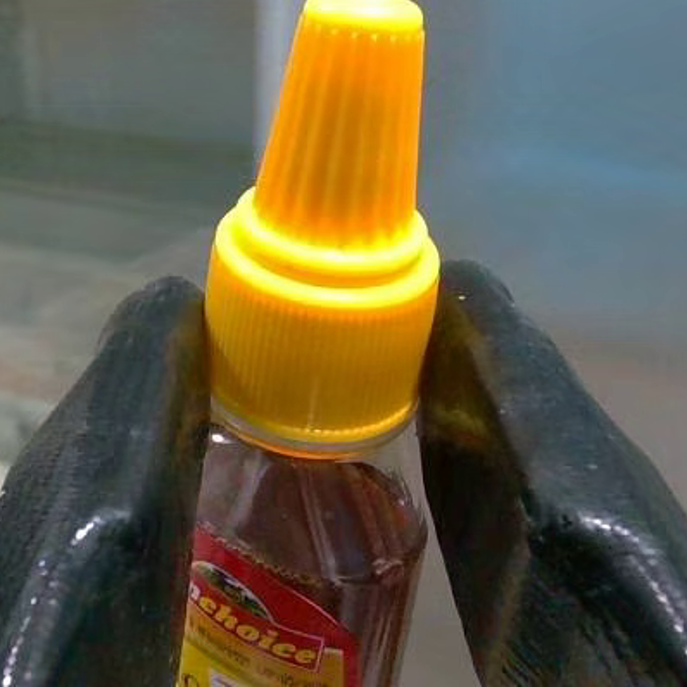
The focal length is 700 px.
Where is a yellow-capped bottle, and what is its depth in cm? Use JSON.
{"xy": [323, 277], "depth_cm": 7.2}
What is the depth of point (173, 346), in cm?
7.5
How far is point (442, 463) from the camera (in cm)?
8.1
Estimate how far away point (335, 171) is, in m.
0.069
